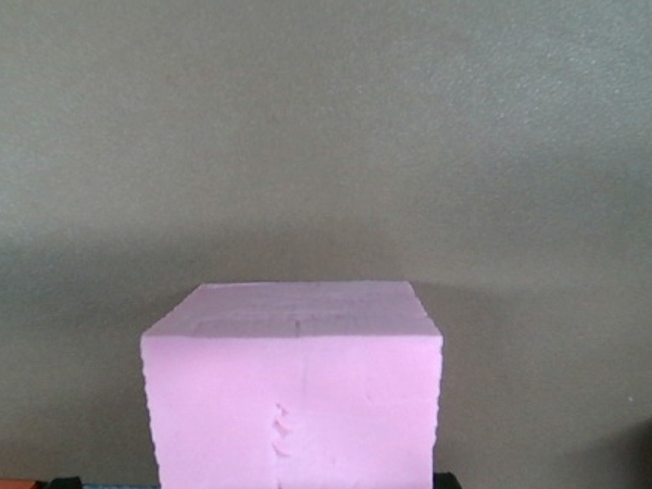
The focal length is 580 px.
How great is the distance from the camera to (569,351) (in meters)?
0.177

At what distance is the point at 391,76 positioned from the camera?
168mm

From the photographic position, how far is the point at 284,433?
12.1 cm

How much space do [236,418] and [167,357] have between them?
0.065 feet

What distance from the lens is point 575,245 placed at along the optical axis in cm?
17.4

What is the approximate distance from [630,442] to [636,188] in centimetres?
7.8

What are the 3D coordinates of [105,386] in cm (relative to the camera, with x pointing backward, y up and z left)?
(-18.1, -4.6, 7.2)

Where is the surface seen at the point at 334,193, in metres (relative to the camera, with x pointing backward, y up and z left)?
(-0.172, 0.015, -0.002)

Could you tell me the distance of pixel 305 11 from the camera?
166 millimetres

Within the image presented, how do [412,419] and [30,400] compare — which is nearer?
[412,419]

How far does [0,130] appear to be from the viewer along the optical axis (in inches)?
6.75

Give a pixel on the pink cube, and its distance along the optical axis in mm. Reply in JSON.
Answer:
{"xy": [290, 439], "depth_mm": 121}

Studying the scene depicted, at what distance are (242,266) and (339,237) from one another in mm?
30

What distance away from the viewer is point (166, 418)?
12.2cm

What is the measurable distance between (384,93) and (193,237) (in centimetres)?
7.0

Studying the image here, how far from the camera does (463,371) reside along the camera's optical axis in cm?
17.8

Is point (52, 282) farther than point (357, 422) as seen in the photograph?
Yes
